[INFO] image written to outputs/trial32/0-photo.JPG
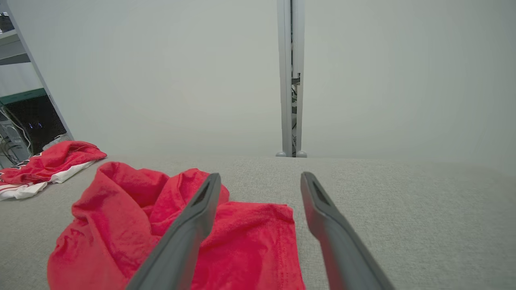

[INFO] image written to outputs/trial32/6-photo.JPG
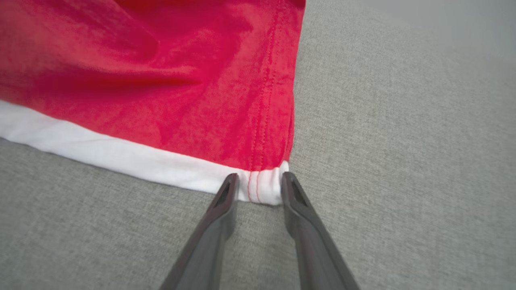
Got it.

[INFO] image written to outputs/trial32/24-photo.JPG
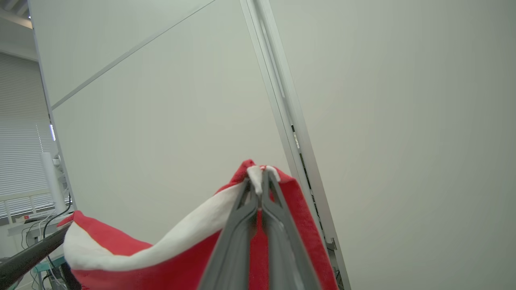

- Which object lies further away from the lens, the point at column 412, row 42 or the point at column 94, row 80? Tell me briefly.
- I'd go with the point at column 94, row 80.
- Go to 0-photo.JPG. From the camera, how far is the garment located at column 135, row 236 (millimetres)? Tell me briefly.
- Depth: 158 mm.
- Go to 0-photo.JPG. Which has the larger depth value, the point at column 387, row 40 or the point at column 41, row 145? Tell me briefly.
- The point at column 41, row 145.
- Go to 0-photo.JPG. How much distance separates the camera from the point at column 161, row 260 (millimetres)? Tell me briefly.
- I'd estimate 60 mm.
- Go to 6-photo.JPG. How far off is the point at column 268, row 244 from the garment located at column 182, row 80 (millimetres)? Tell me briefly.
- My estimate is 98 mm.
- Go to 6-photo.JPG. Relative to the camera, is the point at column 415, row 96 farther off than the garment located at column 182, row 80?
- yes
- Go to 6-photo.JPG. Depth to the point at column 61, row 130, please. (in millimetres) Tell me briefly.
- About 97 mm from the camera.
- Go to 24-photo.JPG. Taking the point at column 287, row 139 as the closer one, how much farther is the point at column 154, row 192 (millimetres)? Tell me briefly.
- About 148 mm further away.
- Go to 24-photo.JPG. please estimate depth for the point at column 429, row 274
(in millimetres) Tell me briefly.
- Maybe 430 mm.
